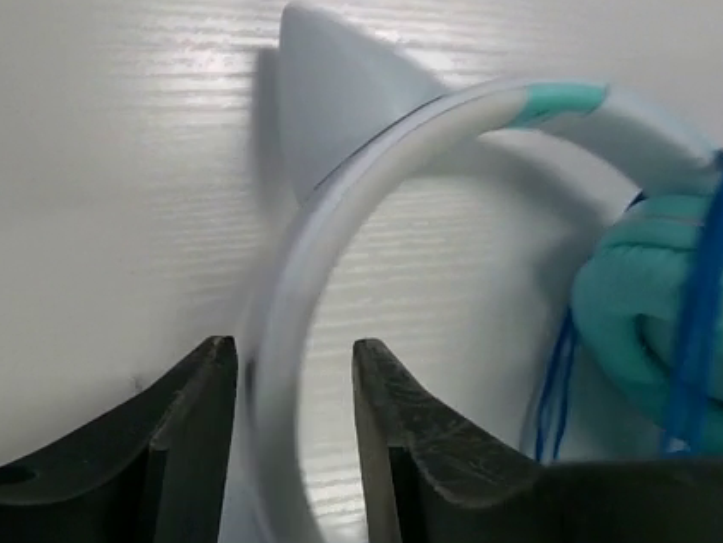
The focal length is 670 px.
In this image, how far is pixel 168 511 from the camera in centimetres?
8.9

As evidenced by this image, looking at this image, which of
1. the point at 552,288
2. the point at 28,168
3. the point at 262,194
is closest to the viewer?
the point at 28,168

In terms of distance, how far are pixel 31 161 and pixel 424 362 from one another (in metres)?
0.123

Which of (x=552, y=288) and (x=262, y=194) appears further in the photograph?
(x=552, y=288)

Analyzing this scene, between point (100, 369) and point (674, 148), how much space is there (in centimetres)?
16.1

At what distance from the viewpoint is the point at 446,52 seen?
0.204m

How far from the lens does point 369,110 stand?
0.584 feet

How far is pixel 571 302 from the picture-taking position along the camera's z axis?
20.4 cm

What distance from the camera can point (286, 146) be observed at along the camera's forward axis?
0.599 feet

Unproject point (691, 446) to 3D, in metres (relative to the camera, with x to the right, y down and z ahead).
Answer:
(0.087, 0.046, 0.181)

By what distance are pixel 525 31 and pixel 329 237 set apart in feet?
0.326

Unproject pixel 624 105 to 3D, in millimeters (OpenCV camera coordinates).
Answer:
(66, -42, 173)

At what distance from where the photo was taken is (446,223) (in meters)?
0.206

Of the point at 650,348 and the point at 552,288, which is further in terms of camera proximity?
the point at 552,288

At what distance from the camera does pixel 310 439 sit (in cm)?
19.4

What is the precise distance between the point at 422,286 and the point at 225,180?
0.217 ft

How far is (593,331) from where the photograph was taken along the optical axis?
198mm

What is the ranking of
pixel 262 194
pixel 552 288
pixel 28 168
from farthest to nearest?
pixel 552 288 > pixel 262 194 > pixel 28 168

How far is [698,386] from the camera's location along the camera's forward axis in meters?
0.173

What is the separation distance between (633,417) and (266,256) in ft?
0.442

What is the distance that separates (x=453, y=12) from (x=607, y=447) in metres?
0.148

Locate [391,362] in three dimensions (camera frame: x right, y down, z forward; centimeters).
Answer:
(0.5, 1.7, 12.6)

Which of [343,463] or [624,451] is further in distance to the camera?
[624,451]
